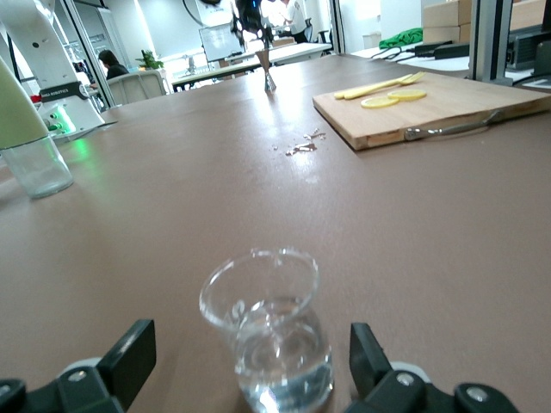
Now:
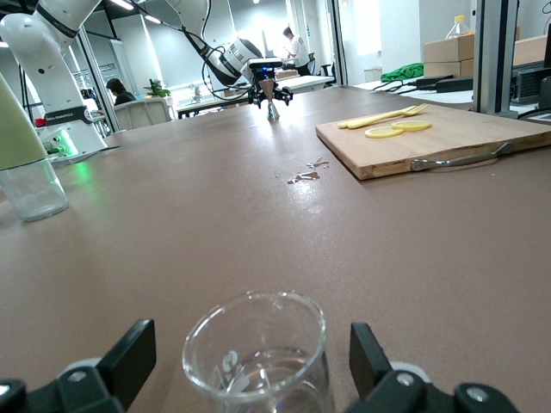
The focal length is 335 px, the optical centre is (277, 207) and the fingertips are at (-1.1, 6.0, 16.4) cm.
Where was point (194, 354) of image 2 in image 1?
[209, 299]
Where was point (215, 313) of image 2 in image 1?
[225, 268]
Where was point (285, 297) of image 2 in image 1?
[285, 254]
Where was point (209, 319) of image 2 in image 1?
[220, 273]
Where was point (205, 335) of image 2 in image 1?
[217, 286]
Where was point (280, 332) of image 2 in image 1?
[281, 284]
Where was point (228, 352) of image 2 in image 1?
[237, 301]
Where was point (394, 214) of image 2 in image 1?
[387, 182]
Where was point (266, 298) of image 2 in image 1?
[268, 256]
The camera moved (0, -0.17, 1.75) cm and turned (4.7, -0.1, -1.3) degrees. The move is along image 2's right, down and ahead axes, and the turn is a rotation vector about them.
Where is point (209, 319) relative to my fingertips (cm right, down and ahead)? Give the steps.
Match in image 1: (220, 273)
Lens distortion: small, but the parallax is too slight for a reliable depth
Depth by eye ≈ 19.1 cm
Right of the camera = (x − centre x) × depth ÷ focal length = (209 − 277) × 19.1 ÷ 335 = -3.9 cm
Down from the camera = (y − centre y) × depth ÷ focal length = (319 − 207) × 19.1 ÷ 335 = 6.4 cm
From the fingertips = (right, down, depth) − fingertips = (-3.9, 6.4, 19.1) − (-1.1, 6.0, 16.4) = (-2.8, 0.4, 2.7) cm
Would the fingertips close on that exact spot? no
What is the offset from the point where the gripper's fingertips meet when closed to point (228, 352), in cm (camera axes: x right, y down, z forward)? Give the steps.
Match in image 1: (237, 301)
Lens distortion: small, but the parallax is too slight for a reliable depth
Depth by eye ≈ 17.6 cm
Right of the camera = (x − centre x) × depth ÷ focal length = (228 − 277) × 17.6 ÷ 335 = -2.6 cm
Down from the camera = (y − centre y) × depth ÷ focal length = (352 − 207) × 17.6 ÷ 335 = 7.6 cm
From the fingertips = (right, down, depth) − fingertips = (-2.6, 7.6, 17.6) − (-1.1, 6.0, 16.4) = (-1.5, 1.6, 1.2) cm
Would the fingertips close on that exact spot? maybe
